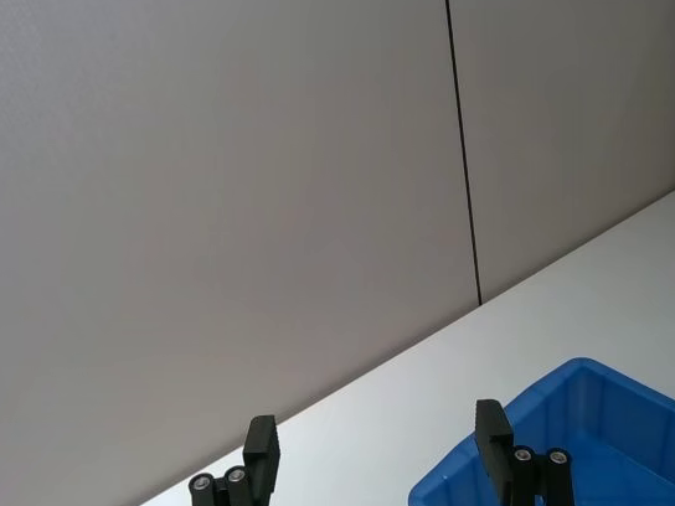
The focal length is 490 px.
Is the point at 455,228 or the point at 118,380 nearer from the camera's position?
the point at 118,380

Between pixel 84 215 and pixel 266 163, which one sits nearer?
pixel 84 215

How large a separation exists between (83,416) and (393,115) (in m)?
0.343

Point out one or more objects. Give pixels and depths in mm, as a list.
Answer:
- box [582, 459]: 345 mm

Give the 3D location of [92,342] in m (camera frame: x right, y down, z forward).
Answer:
(-0.175, 0.064, 0.356)

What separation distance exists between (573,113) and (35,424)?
58.5cm

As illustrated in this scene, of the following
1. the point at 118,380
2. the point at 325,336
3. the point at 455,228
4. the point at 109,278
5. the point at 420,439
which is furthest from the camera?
the point at 455,228

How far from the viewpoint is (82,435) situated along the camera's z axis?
0.370 meters

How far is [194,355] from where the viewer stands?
1.304ft

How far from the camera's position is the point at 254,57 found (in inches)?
14.07

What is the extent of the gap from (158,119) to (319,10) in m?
0.146

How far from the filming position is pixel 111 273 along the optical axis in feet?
1.146

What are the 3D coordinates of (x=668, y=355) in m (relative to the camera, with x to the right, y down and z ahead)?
(0.301, 0.093, 0.426)

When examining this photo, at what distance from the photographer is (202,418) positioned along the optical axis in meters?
0.417

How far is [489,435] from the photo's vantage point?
0.148 metres

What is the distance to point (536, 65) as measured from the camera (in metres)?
0.491

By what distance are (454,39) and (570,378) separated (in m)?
0.305

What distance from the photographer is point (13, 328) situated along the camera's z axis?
12.92 inches
